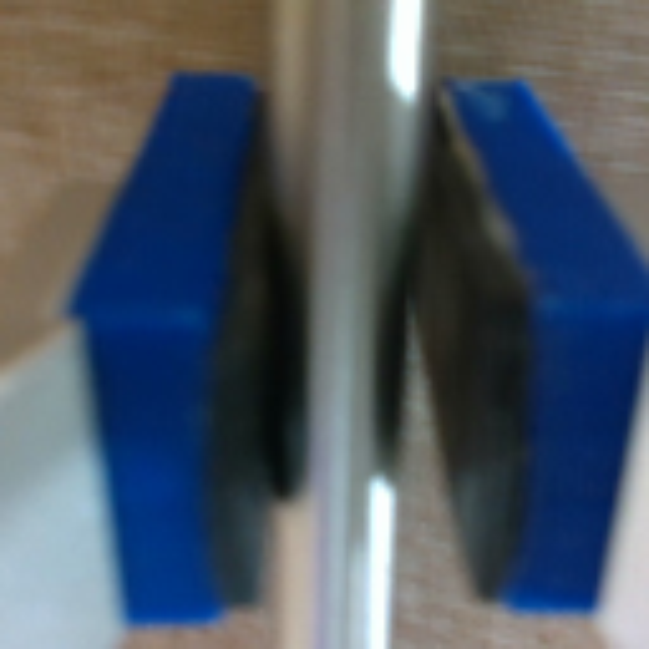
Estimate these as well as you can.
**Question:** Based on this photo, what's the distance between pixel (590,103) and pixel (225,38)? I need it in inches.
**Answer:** 6

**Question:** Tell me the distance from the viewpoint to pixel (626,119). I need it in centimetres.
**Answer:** 25

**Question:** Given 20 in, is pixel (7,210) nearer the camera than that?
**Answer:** Yes.

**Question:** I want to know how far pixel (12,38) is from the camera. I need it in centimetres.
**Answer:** 23

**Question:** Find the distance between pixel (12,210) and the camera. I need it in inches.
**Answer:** 9

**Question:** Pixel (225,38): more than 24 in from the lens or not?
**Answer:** No.

